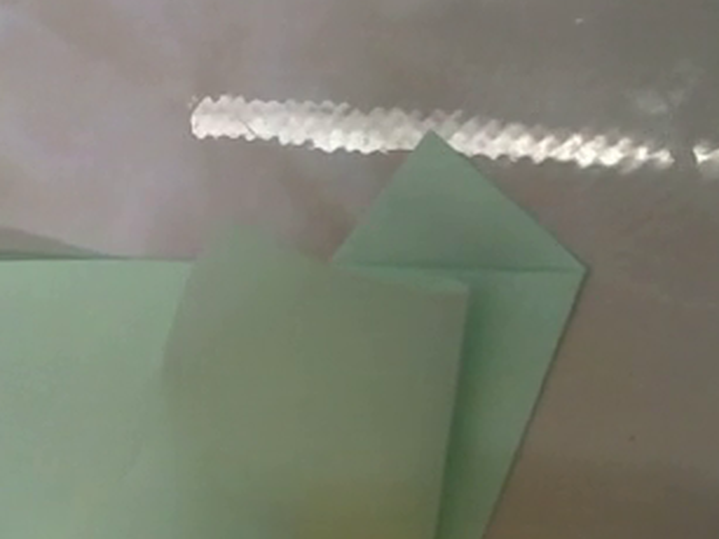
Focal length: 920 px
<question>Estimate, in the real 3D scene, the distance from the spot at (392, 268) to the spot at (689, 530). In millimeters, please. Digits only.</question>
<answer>32</answer>
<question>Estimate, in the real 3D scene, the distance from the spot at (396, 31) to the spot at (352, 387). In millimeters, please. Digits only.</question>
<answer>32</answer>
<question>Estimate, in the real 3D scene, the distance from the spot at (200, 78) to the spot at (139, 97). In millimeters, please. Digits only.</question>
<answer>8</answer>
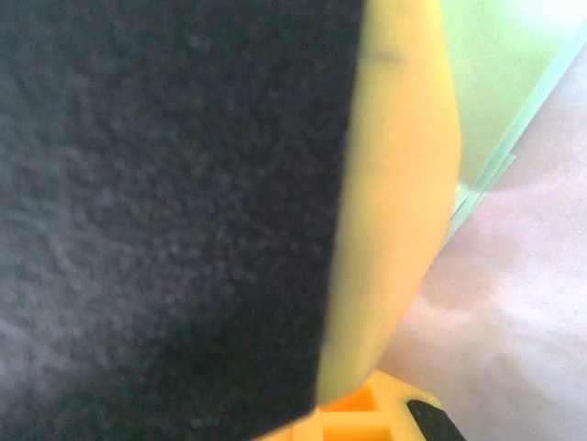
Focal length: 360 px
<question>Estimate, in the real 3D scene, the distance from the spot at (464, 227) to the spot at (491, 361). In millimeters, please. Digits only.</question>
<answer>26</answer>
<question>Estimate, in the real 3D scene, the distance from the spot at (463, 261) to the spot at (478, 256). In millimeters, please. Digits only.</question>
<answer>3</answer>
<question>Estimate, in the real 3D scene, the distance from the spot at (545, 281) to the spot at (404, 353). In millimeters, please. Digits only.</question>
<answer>31</answer>
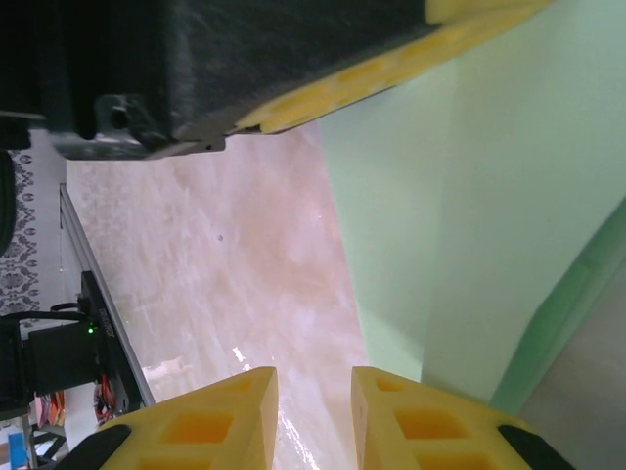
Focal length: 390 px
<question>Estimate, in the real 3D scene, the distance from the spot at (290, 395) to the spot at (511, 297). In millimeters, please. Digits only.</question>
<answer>98</answer>
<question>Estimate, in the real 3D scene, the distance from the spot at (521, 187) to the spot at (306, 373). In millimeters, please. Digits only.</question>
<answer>98</answer>
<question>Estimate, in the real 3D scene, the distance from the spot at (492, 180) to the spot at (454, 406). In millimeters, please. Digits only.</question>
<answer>49</answer>
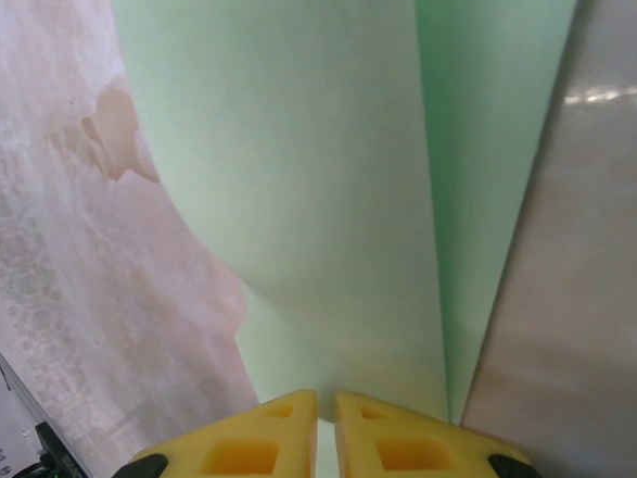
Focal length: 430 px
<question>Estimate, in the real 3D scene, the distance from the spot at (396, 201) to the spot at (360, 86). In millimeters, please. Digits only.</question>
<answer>18</answer>
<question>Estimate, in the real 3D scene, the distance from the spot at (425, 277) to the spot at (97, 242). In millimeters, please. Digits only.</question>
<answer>143</answer>
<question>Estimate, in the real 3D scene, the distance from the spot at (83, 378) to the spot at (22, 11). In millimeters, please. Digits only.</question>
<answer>200</answer>
